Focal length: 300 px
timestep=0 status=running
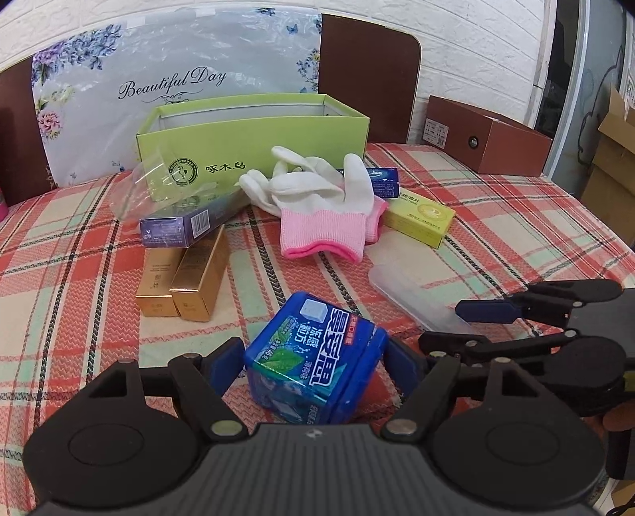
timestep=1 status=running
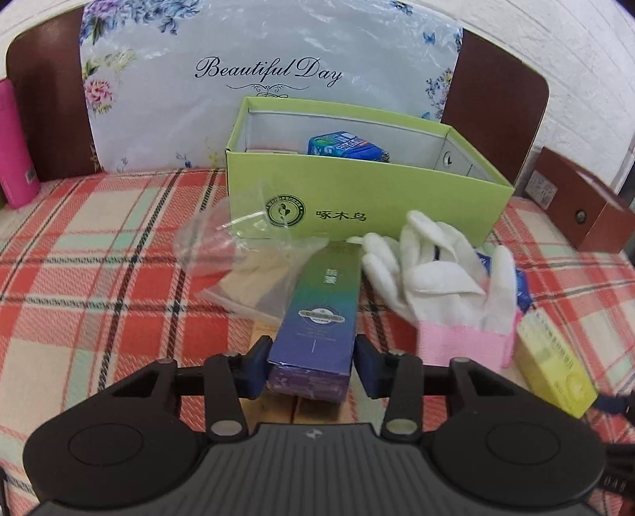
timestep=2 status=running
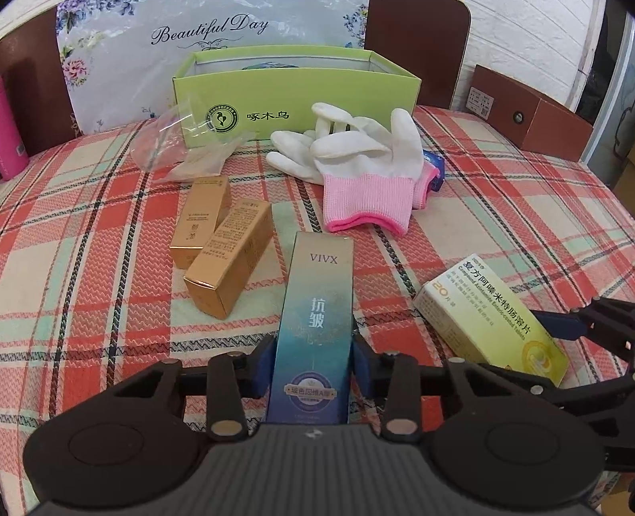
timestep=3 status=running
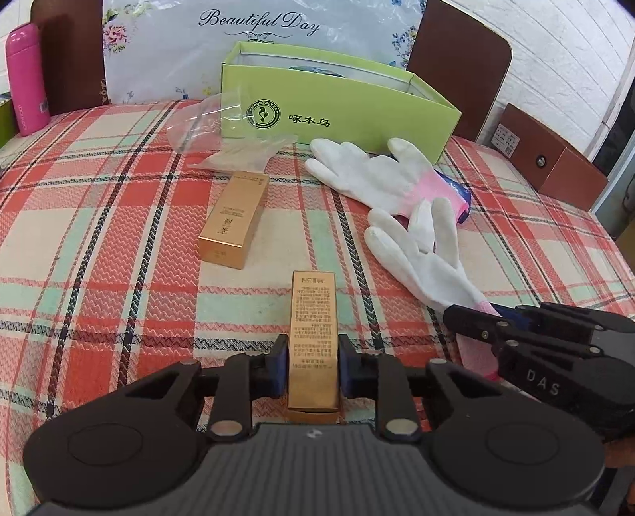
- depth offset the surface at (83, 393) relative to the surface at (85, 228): -7.3 centimetres.
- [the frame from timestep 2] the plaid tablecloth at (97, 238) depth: 20.7 centimetres.
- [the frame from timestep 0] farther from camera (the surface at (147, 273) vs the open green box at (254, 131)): The open green box at (254, 131).
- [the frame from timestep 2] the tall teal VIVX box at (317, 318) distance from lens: 14.7 centimetres.
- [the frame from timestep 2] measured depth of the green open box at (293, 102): 29.1 centimetres.
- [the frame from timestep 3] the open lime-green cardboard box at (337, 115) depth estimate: 29.9 centimetres.
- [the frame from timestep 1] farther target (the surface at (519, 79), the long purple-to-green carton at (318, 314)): The surface at (519, 79).
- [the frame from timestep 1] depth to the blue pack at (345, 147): 26.4 centimetres.
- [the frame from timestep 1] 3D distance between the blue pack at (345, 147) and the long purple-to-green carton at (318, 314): 17.8 centimetres.
